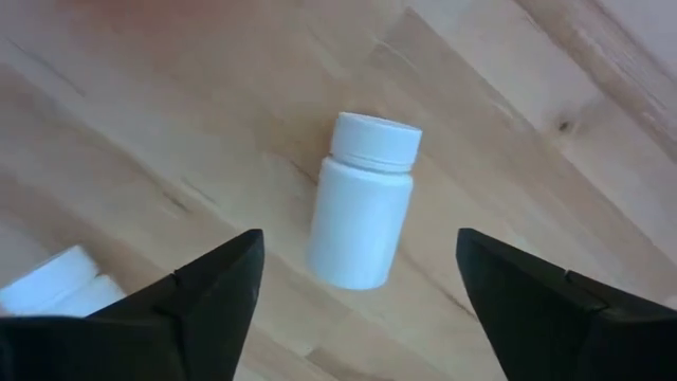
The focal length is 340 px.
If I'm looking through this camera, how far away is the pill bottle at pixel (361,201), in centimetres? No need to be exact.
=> roughly 14 cm
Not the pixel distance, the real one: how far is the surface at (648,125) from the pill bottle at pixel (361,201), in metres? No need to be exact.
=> roughly 0.15 m
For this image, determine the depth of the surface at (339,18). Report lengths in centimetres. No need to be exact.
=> roughly 15 cm
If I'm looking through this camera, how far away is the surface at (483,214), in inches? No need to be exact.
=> roughly 7 in
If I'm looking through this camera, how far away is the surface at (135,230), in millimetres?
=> roughly 177 mm
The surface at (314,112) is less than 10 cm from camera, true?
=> no
